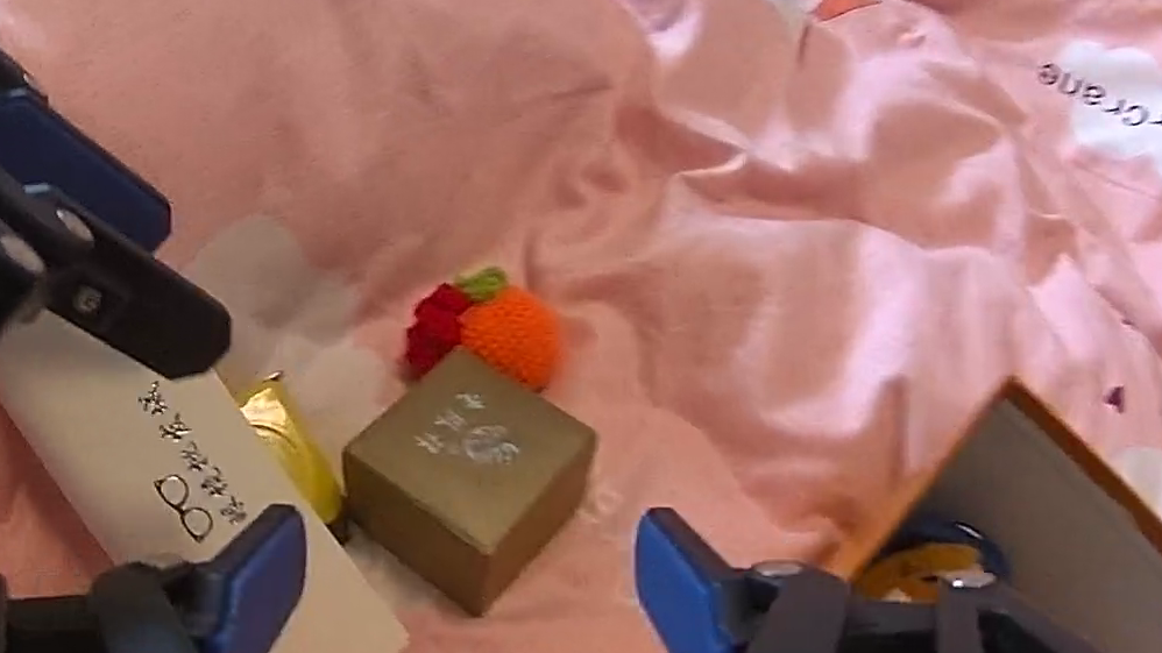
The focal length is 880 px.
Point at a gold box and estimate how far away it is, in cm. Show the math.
Location: (467, 476)
Edges: (395, 556), (534, 393)
Size in pixels = sqrt((534 - 395)^2 + (556 - 393)^2) = 214 px
Actual size ≈ 6.9 cm
Distance from the camera = focal length * actual size / size in pixels = 880 * 6.9 / 214 = 28.4 cm
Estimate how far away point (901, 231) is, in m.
0.372
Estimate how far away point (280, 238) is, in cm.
29.0
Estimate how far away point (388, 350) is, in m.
0.322
